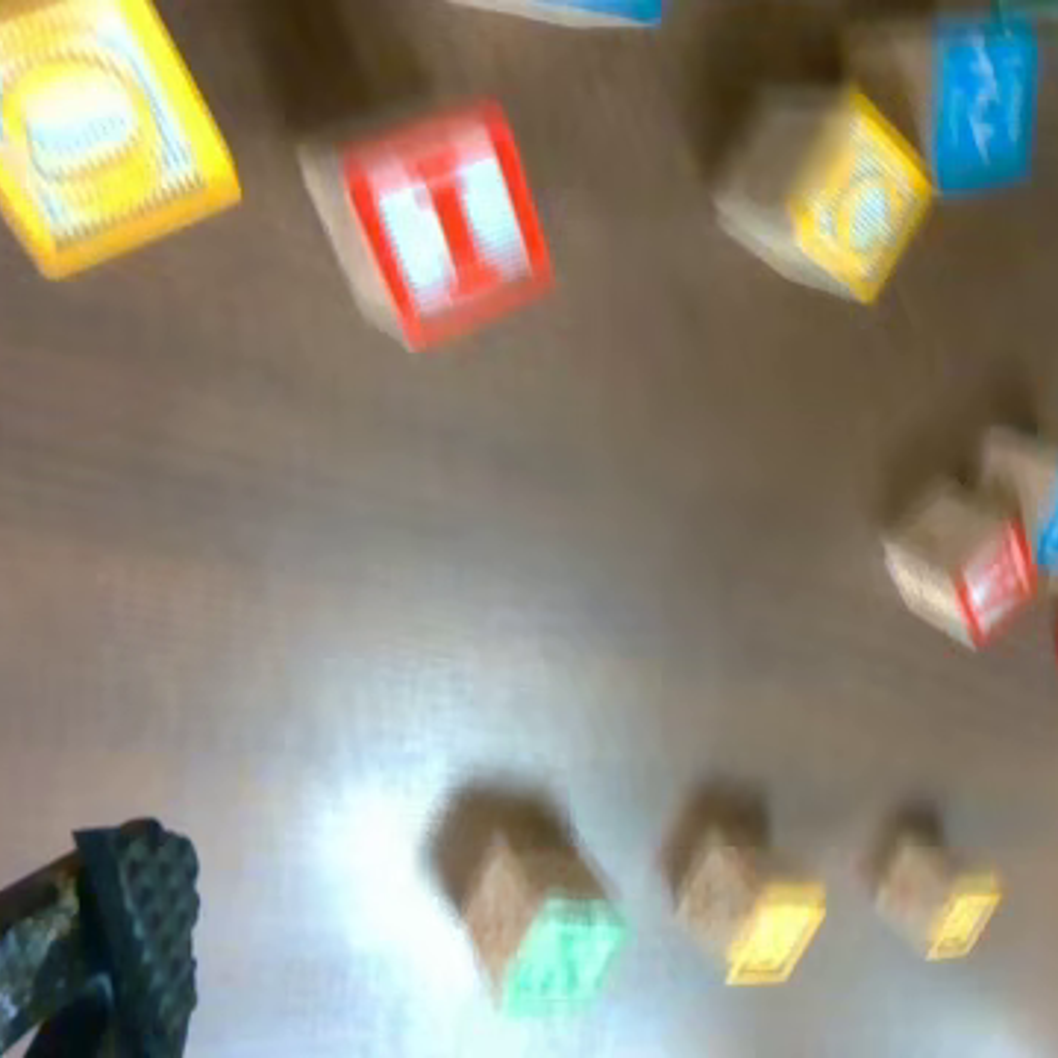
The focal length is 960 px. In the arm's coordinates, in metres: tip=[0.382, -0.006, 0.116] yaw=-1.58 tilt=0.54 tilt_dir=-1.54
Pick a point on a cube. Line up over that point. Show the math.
Cube: at (415, 186)
Spot straight below the gripper: (332, 463)
Error right in the image ≈ 0.011 m
Error up in the image ≈ 0.056 m
Image right, in the arm's axes = (cos(yaw), sin(yaw)) = (cos(-1.58), sin(-1.58)) = (-0.009, -1.000)
Image up, in the arm's axes = (-sin(yaw), cos(yaw)) = (1.000, -0.009)
Move = error right × image right + error up × image up = 0.011 × (-0.009, -1.000) + 0.056 × (1.000, -0.009) = (0.056, -0.012) m
Goal = tip + move = (0.382, -0.006) + (0.056, -0.012) = (0.438, -0.018) m
Distance to move = √(0.056² + (-0.012)²) = 0.057 m
Already lined up (within 0.02 m)? 0.057 ≥ 0.02, so no
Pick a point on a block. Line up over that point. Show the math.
Block: at (57, 89)
Spot straight below the gripper: (332, 463)
Error right in the image ≈ -0.035 m
Error up in the image ≈ 0.070 m
Image right, in the arm's axes = (cos(yaw), sin(yaw)) = (cos(-1.58), sin(-1.58)) = (-0.009, -1.000)
Image up, in the arm's axes = (-sin(yaw), cos(yaw)) = (1.000, -0.009)
Move = error right × image right + error up × image up = -0.035 × (-0.009, -1.000) + 0.070 × (1.000, -0.009) = (0.070, 0.034) m
Goal = tip + move = (0.382, -0.006) + (0.070, 0.034) = (0.452, 0.028) m
Distance to move = √(0.070² + 0.034²) = 0.078 m
Already lined up (within 0.02 m)? 0.078 ≥ 0.02, so no
